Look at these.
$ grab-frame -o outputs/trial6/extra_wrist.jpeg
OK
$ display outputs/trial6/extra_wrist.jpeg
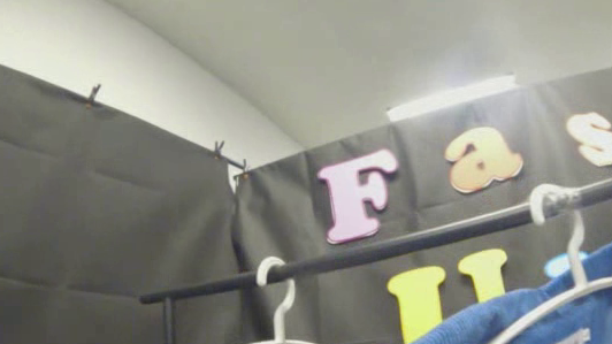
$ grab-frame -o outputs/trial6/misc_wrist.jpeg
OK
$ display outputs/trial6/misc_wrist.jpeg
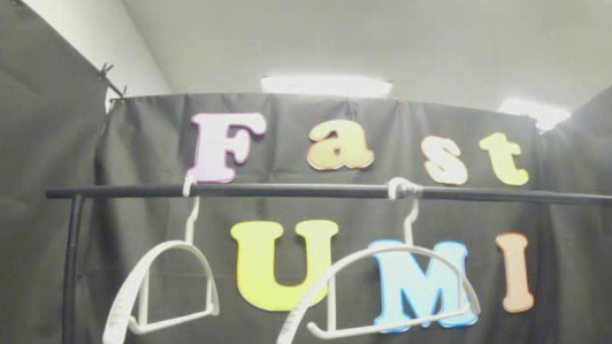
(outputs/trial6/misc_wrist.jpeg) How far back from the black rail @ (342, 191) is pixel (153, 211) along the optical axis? 0.654m
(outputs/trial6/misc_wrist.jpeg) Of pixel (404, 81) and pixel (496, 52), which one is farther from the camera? Pixel (404, 81)
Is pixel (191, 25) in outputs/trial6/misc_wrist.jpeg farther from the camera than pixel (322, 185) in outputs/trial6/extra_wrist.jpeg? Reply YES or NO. YES
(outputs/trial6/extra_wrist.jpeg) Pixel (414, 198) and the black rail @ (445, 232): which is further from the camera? Pixel (414, 198)
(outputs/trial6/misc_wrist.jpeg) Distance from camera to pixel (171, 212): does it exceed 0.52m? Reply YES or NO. YES
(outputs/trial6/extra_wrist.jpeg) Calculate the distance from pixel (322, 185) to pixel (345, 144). 0.200m
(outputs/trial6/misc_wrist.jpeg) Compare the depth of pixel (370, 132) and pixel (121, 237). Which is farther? Pixel (370, 132)
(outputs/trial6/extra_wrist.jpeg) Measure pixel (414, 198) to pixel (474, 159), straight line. 0.235m
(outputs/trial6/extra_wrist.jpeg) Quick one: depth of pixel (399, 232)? 1.051m
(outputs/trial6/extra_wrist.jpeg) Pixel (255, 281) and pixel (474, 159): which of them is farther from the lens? Pixel (474, 159)
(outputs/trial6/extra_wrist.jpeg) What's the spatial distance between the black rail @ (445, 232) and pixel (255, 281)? 0.189m
